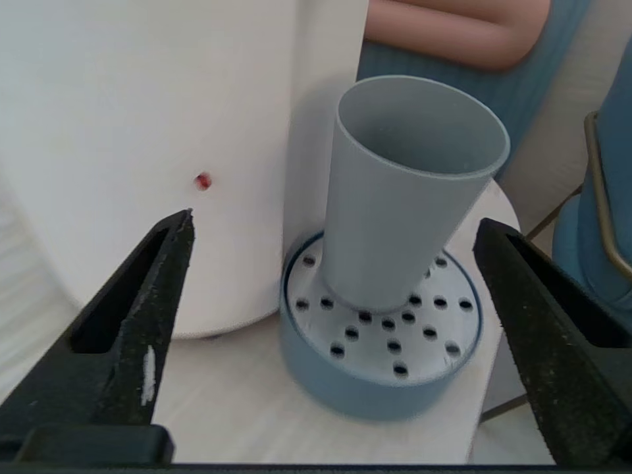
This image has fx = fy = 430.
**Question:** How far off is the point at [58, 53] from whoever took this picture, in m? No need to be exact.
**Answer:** I'd estimate 0.15 meters.

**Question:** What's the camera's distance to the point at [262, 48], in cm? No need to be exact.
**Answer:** Estimated at 17 centimeters.

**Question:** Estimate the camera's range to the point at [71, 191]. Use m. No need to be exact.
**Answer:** I'd say 0.20 meters.

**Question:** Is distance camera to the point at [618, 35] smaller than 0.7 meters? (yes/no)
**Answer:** No

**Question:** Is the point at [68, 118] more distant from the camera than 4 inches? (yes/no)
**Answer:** Yes

